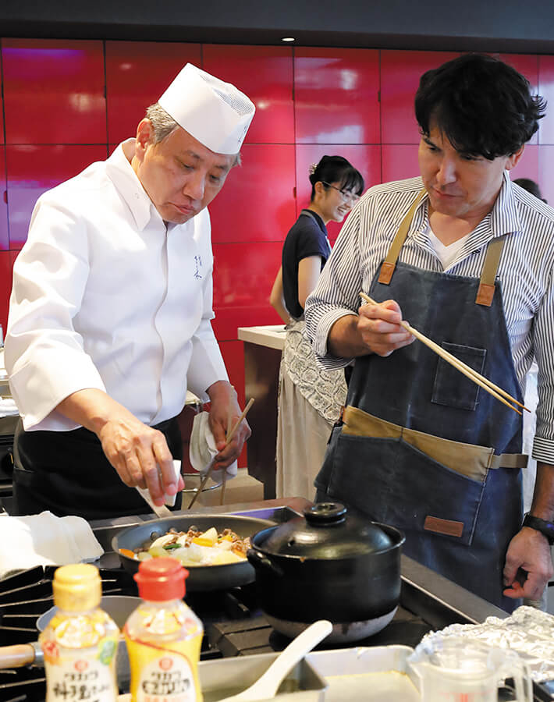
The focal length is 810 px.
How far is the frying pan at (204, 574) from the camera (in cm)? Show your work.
Edges: (113, 537), (253, 536)
True size ≈ 21.9 cm
Apparent size = √((253 - 113)² + (537 - 536)²) = 140 px
Distance = focal length · true size / apparent size = 810 · 21.9 / 140 = 126.7 cm
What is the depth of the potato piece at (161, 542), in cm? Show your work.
Edges: (150, 543), (175, 543)
True size ≈ 3.7 cm
Apparent size = 175 - 150 = 25 px
Distance = focal length · true size / apparent size = 810 · 3.7 / 25 = 119.9 cm
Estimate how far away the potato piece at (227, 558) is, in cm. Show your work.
Edges: (212, 561), (246, 556)
True size ≈ 4.9 cm
Apparent size = √((246 - 212)² + (561 - 556)²) = 34 px
Distance = focal length · true size / apparent size = 810 · 4.9 / 34 = 116.7 cm
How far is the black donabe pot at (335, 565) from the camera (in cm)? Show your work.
Edges: (246, 556), (401, 556)
True size ≈ 18.6 cm
Apparent size = 401 - 246 = 155 px
Distance = focal length · true size / apparent size = 810 · 18.6 / 155 = 97.2 cm
